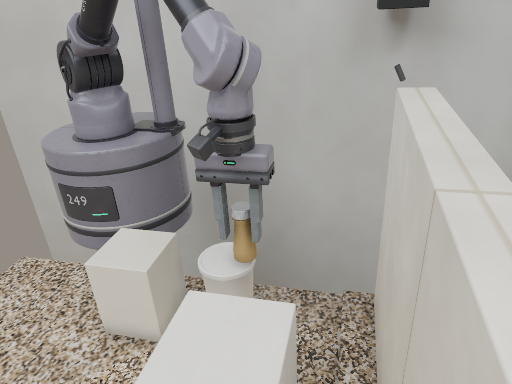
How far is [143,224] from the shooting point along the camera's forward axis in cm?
93.4

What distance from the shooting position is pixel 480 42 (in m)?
1.133

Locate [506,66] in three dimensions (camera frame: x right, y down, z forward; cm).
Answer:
(74.7, -37.4, 114.4)

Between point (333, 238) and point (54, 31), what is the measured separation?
133.7 centimetres

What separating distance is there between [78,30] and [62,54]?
3.30 inches

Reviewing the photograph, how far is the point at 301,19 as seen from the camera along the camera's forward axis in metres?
1.221

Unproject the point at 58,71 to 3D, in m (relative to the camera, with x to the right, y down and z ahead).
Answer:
(-0.780, -0.476, 1.514)

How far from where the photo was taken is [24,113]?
1644 mm

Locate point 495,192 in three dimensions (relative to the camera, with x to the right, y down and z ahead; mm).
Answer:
(150, 0, 241)

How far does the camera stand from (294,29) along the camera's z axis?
123.9cm

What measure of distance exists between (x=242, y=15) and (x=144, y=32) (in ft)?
1.682

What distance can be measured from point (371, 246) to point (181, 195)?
0.863 meters

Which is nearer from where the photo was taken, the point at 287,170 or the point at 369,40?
the point at 369,40

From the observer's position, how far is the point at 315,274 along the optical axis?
65.13 inches

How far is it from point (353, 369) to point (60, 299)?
22.29 inches

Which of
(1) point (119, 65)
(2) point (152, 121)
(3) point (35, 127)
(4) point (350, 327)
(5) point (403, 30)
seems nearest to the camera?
(4) point (350, 327)

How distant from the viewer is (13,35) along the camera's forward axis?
1491 millimetres

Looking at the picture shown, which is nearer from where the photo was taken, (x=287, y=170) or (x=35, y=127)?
(x=287, y=170)

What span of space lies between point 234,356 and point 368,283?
1352 mm

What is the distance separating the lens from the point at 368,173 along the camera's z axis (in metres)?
1.395

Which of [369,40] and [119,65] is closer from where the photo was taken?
[119,65]

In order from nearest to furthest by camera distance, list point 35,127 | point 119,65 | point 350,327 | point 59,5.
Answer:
point 350,327 < point 119,65 < point 59,5 < point 35,127

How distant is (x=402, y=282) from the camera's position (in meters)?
0.366
